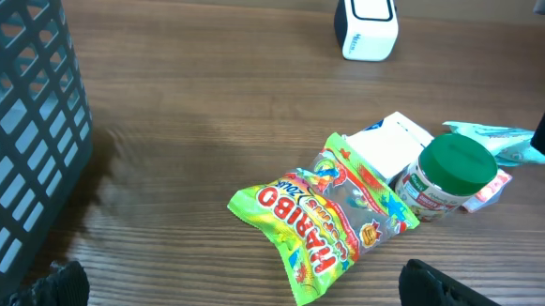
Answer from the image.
Q: Am I, at my fingertips, closer than 0.8 metres to the white box at column 386, row 145?
A: yes
Q: Work out how far the jar at column 446, row 174 is from the camera's viewpoint.
A: about 0.299 metres
Q: How far is the teal packet at column 493, row 141 from where the picture was taken?
A: about 0.387 metres
Q: Exercise: find the lateral displacement from the fingertips to the teal packet at column 493, row 141.
A: right 0.318 metres
Q: In the photo, does the jar at column 446, row 174 appear to the left of the hand?
A: no
Q: Sideways distance, fingertips to the Haribo bag at column 329, row 216?
A: right 0.081 metres
